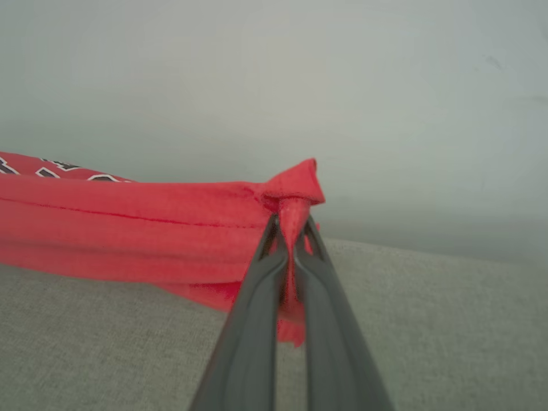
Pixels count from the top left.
Could you estimate how far the point at column 410, row 319 is from the camera? Tell me briefly.
=> I'd estimate 18.9 centimeters.
Could you estimate how far the point at column 472, row 16 is from the camera? Tell me briefly.
=> I'd estimate 18.5 centimeters.
Could you estimate how far the point at column 74, row 385 is from the camera? Tell me briefly.
=> I'd estimate 16.2 centimeters.
Could you estimate how far the point at column 299, row 149 is from the camera? Tell me briefly.
=> I'd estimate 29.7 centimeters.
Could you estimate how far the point at column 494, row 140 is from the camera? Tell me briefly.
=> I'd estimate 25.0 centimeters.
